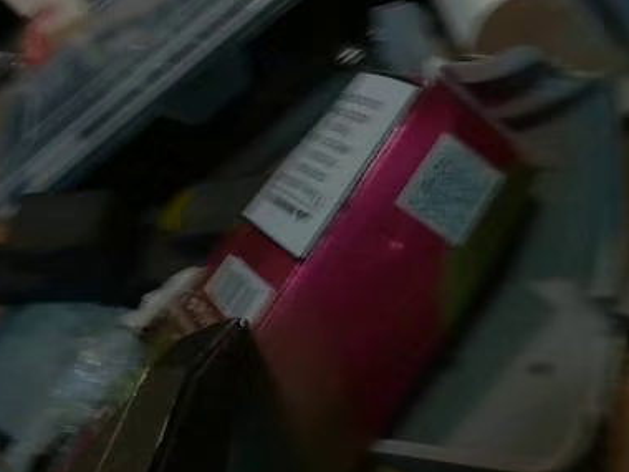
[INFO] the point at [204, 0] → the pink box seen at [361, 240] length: 5.5 in
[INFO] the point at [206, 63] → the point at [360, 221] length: 4.5 in
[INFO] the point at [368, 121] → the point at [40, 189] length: 5.1 in
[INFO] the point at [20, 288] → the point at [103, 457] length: 5.4 in
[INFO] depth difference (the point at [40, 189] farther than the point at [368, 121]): 3.6 in
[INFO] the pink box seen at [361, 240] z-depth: 4.4 in
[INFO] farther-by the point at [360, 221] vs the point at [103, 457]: 1.5 in
